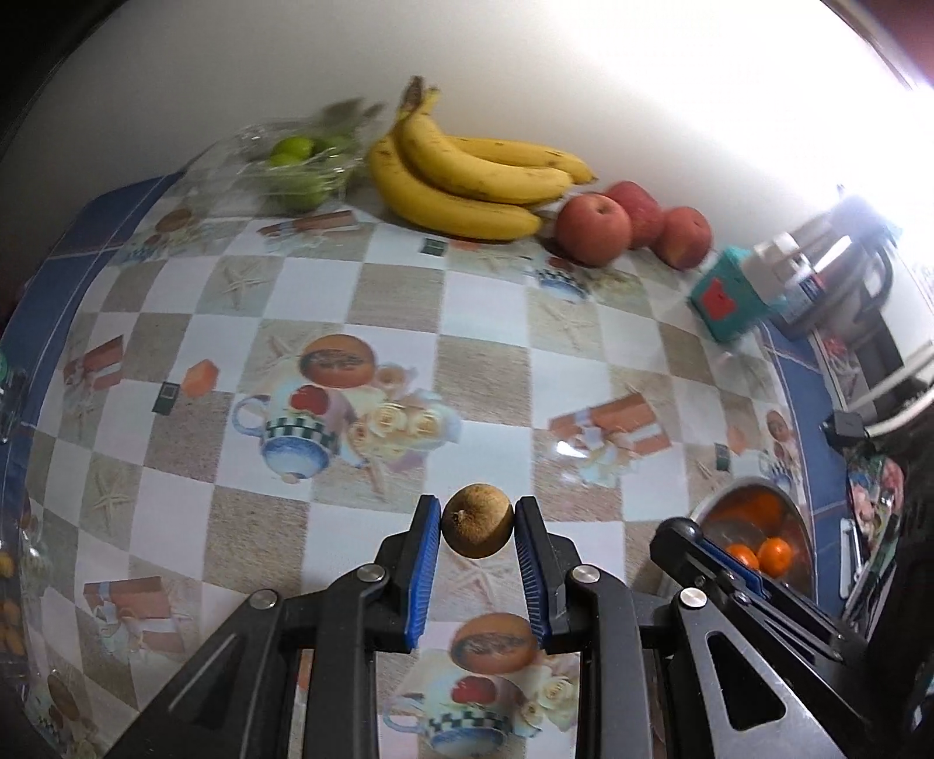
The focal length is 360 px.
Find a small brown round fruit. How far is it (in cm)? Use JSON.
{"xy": [477, 521], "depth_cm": 11.2}
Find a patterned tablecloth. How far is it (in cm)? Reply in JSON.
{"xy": [497, 327], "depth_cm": 26.0}
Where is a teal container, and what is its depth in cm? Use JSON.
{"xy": [724, 301], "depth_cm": 29.7}
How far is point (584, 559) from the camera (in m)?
0.207
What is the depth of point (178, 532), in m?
0.158
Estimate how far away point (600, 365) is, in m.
0.268
